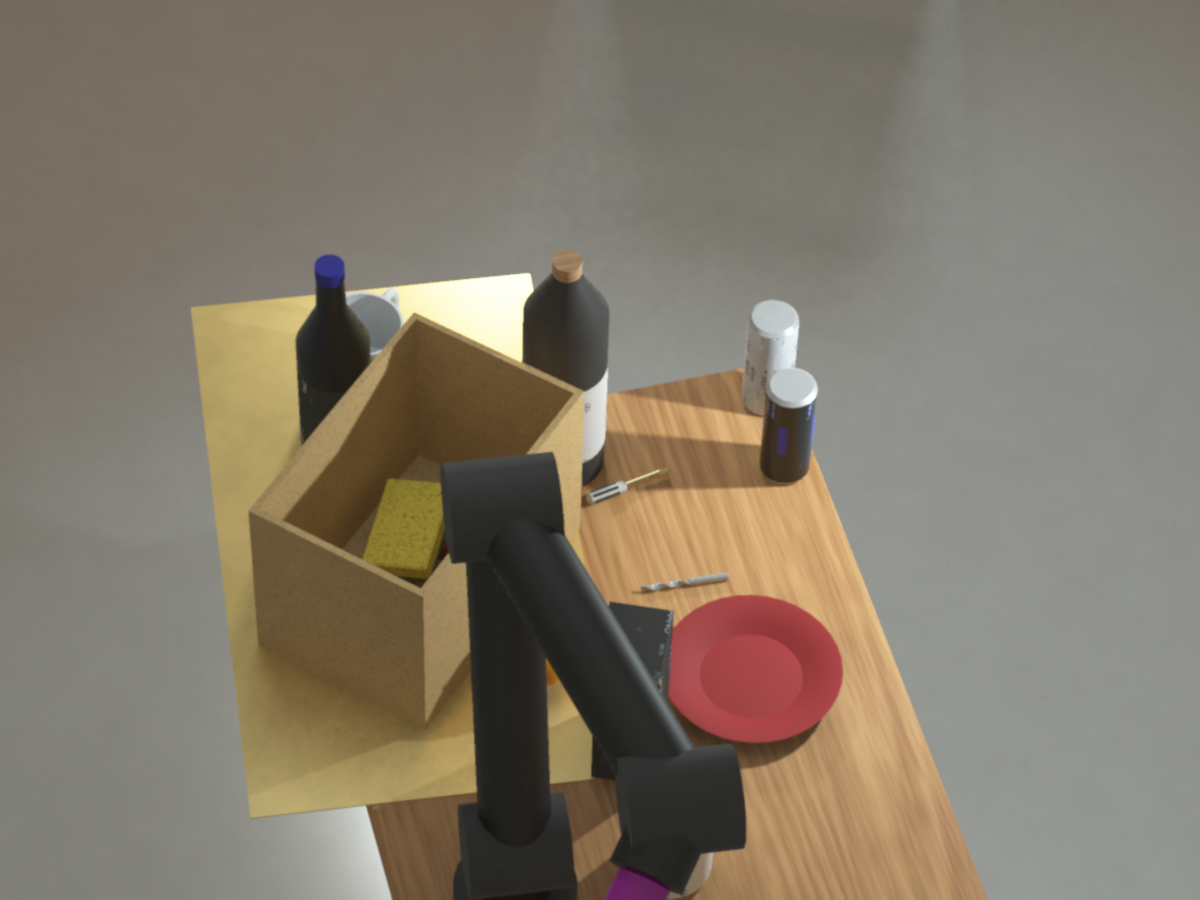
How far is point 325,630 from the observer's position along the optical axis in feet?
12.899

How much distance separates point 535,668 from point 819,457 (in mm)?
1498

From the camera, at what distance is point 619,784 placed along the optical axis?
3.411 metres

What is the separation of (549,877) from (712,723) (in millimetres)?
306

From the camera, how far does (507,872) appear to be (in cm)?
372.0

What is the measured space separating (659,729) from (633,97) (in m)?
2.166

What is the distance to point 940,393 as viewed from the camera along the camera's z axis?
5.123 metres

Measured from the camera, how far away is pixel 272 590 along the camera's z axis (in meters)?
3.933

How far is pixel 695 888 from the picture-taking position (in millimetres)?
3841

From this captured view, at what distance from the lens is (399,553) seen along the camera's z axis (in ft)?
13.202

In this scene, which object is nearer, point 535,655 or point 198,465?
point 535,655

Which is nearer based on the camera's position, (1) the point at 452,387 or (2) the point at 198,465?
(1) the point at 452,387

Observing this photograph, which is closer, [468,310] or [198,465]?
[468,310]

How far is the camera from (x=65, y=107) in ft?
17.738

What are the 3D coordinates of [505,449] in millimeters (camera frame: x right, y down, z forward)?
(-97, -1, 4088)

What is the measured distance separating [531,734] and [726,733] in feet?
1.178

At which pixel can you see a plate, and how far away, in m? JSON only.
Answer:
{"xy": [753, 668], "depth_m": 4.016}

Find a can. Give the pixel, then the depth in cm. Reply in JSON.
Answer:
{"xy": [767, 348], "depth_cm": 414.1}

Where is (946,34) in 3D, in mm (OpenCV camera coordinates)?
(482, -578, 5534)
